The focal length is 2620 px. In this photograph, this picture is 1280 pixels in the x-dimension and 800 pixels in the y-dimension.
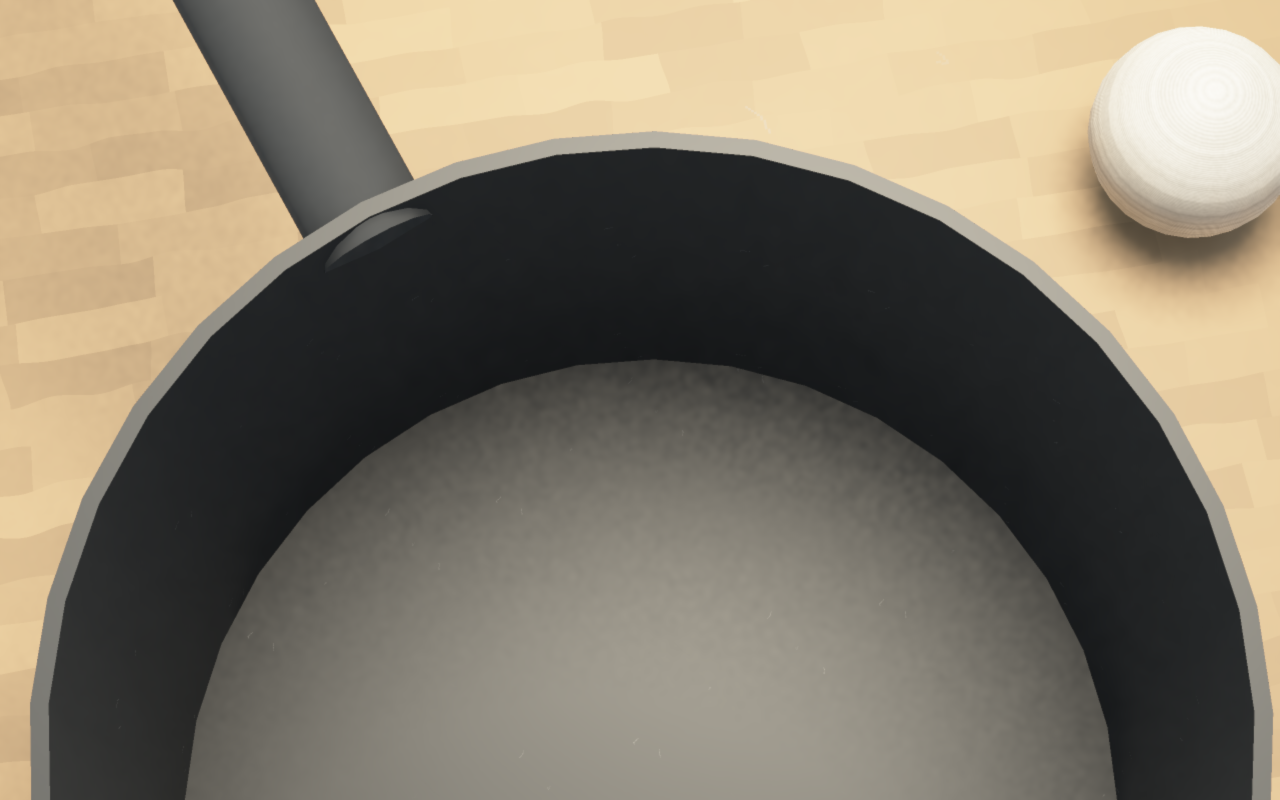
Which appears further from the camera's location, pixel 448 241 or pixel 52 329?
pixel 52 329

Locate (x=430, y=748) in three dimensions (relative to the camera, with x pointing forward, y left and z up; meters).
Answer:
(0.531, 0.042, -0.071)

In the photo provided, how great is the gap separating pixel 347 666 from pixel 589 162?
13.6 cm

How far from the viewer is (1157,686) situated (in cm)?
48.5

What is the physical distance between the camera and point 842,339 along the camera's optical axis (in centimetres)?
51.7

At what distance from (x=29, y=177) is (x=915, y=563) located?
209 millimetres

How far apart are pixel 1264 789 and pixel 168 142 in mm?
282

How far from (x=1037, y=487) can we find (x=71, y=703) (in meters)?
0.191

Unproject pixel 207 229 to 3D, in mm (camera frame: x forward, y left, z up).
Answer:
(567, 94, 37)

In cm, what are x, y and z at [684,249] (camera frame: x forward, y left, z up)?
(49.2, -0.8, 2.8)

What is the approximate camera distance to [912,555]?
542 millimetres

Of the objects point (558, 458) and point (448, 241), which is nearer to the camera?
point (448, 241)

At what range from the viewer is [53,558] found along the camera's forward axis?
1.793 ft

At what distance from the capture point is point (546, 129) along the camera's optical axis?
57.4 cm

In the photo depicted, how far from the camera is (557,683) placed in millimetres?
534

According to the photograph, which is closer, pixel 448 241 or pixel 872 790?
pixel 448 241

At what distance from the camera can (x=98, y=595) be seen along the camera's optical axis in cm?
44.4

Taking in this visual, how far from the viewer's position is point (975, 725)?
53.1 cm

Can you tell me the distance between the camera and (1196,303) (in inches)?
22.11

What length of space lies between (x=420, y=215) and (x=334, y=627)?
4.72 inches

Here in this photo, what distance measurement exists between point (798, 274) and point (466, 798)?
0.417 ft
